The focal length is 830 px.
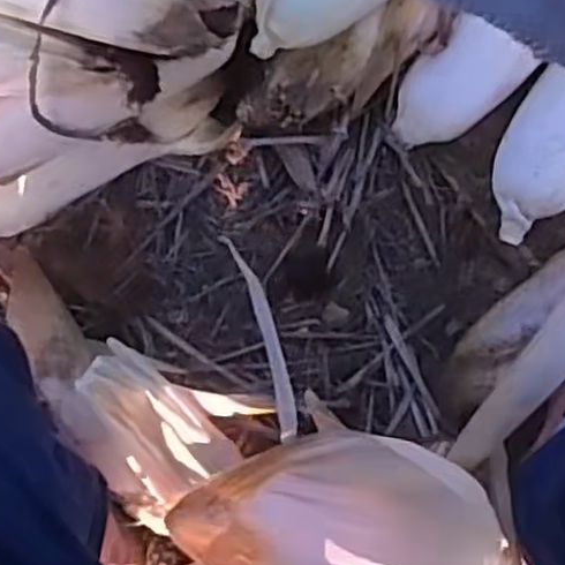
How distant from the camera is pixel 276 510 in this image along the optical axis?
1.865ft

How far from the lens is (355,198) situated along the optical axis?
61.9 centimetres

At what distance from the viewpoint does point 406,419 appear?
60.8 cm

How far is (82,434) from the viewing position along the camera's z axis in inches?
23.64

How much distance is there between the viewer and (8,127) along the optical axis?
0.541 m

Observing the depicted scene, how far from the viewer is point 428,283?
643 mm

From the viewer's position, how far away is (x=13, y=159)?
1.821 ft

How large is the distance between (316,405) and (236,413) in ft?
0.183

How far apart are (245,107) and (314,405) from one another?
217 mm

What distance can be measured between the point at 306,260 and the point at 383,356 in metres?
0.096

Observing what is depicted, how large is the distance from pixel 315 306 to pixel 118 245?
6.31 inches

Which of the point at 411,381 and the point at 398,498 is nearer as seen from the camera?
the point at 398,498

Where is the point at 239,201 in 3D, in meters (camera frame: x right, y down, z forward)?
(-0.032, -0.062, 0.633)

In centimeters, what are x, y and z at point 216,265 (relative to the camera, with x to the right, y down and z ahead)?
(-5.0, -1.3, 64.3)

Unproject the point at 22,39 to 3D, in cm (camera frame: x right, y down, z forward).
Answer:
(-15.3, -14.4, 50.0)

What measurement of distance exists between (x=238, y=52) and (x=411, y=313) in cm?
23.5

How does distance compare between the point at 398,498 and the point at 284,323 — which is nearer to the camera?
the point at 398,498

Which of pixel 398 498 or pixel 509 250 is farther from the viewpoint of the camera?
pixel 509 250

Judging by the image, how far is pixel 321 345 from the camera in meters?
0.644

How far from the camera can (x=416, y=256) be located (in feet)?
2.121

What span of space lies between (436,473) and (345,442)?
0.214ft
